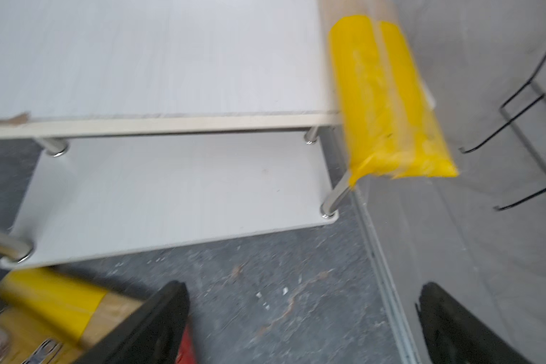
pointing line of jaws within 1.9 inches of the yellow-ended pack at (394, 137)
No
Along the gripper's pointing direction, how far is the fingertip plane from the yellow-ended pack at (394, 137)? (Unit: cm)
8 centimetres
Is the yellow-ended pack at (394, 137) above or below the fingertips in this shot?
Above
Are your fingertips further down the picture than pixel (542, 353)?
No
